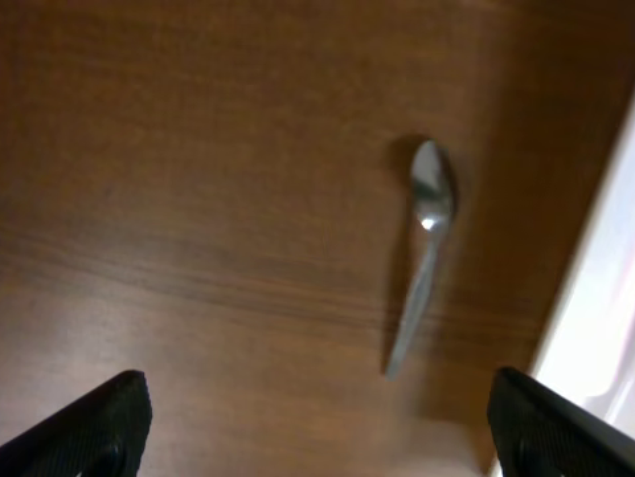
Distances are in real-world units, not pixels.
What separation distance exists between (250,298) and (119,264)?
75 millimetres

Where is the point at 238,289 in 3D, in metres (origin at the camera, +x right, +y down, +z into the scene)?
(-0.044, 0.028, 0.240)

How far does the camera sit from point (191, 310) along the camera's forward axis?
0.25 metres

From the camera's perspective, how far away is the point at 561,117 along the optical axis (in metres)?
0.20

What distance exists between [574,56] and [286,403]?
0.24 m

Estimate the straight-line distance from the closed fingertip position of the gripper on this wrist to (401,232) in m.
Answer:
0.14

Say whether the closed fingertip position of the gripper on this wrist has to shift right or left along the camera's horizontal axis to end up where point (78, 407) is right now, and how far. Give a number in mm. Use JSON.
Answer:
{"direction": "left", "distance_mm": 42}

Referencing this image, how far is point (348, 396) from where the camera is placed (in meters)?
0.26

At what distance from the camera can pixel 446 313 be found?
236mm

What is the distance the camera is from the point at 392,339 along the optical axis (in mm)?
244

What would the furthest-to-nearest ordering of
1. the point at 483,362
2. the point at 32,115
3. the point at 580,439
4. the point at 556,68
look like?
1. the point at 483,362
2. the point at 32,115
3. the point at 556,68
4. the point at 580,439

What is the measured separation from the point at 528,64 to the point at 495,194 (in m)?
0.06

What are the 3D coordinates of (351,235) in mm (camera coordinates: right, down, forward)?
(18, -2, 225)

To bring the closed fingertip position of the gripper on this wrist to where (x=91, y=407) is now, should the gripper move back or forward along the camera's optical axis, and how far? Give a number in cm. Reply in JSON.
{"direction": "back", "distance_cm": 2.1}

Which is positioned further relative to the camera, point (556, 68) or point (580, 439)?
point (556, 68)

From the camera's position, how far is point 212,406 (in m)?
0.27

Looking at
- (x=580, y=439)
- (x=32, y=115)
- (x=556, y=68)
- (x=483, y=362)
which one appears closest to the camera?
(x=580, y=439)

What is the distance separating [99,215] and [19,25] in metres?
0.10

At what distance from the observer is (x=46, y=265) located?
0.24 m

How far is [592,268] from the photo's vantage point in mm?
219

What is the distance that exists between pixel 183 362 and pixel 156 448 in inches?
3.02

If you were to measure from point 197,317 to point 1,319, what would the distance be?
123 millimetres

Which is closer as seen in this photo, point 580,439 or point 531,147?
point 580,439

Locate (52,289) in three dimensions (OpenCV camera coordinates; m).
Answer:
(-0.154, 0.030, 0.250)

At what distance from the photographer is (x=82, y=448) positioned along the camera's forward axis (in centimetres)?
7.1

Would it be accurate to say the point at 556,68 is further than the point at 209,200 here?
No

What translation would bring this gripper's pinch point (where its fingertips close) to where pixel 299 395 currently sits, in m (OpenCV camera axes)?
(-0.011, 0.062, 0.168)
